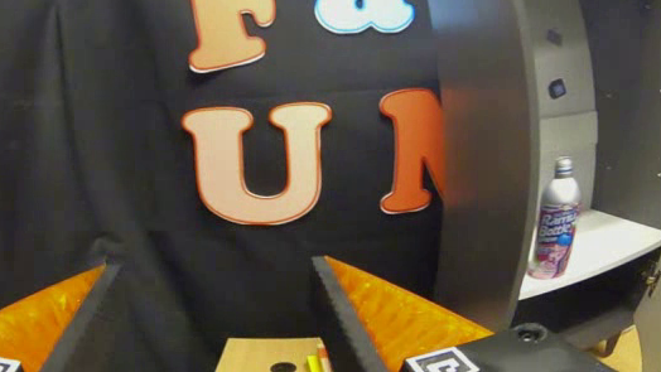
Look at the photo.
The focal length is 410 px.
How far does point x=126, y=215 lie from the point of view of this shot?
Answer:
about 0.912 meters
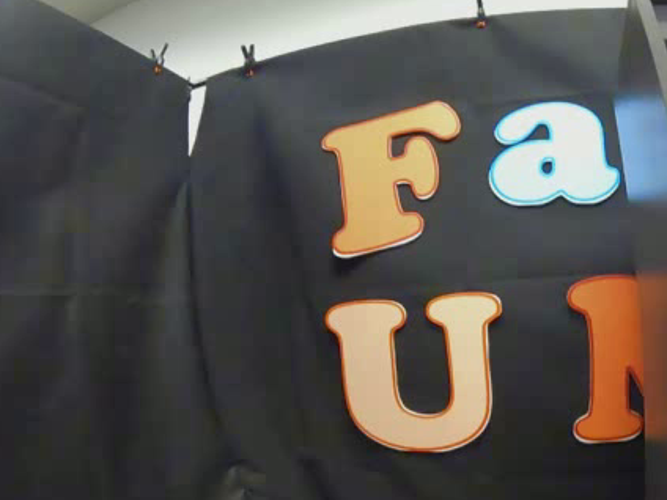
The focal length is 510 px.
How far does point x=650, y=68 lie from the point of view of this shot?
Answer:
about 0.359 meters
